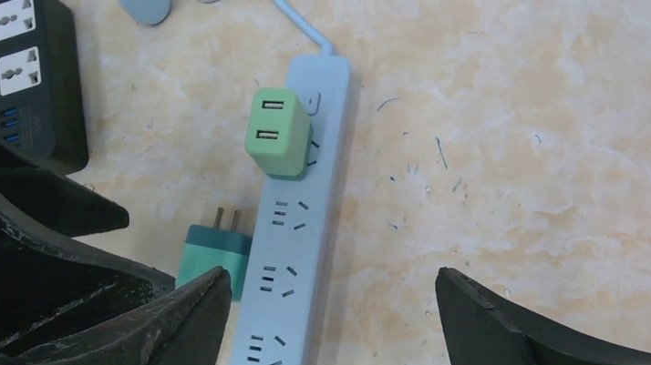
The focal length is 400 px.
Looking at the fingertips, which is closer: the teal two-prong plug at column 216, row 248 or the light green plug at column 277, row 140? the light green plug
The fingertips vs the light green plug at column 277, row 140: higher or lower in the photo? lower
